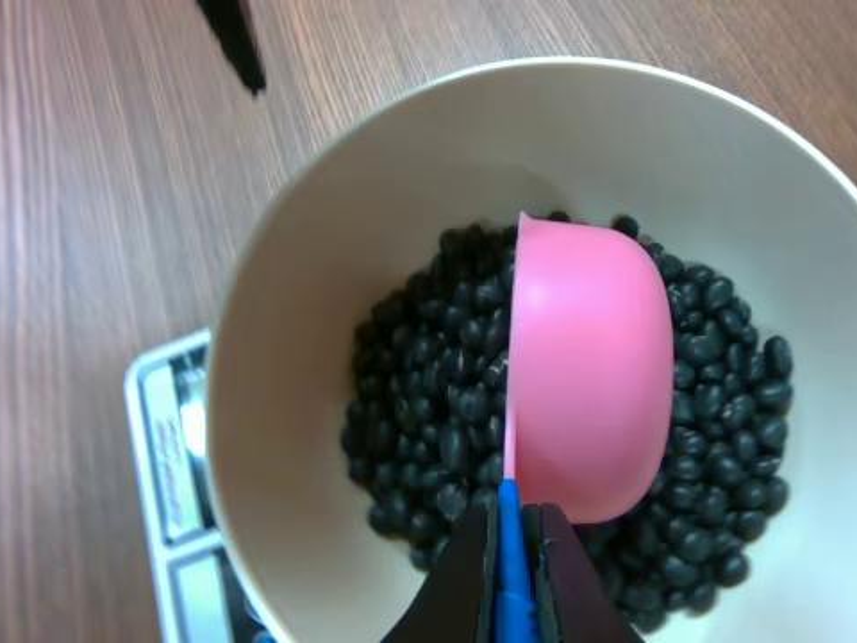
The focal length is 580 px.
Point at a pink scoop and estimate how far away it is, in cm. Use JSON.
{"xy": [591, 333], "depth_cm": 12.3}
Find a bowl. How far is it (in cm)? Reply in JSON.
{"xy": [588, 136], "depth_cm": 17.4}
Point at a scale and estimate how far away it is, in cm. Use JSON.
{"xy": [208, 615], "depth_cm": 19.1}
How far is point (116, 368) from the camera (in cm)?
23.7
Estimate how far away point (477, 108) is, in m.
0.16
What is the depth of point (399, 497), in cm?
16.8
